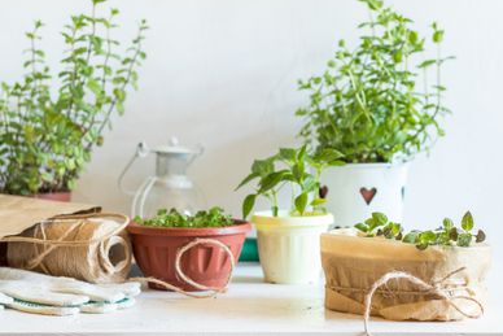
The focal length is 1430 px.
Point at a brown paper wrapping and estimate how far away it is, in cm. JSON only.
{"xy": [399, 295], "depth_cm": 161.7}
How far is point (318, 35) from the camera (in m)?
2.125
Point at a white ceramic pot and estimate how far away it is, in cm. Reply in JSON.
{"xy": [364, 191], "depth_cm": 195.9}
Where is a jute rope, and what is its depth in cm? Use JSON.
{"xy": [427, 289], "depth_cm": 160.5}
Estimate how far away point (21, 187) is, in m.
1.969
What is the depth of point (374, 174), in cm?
195.9
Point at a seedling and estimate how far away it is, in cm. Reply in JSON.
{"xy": [424, 236], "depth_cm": 163.8}
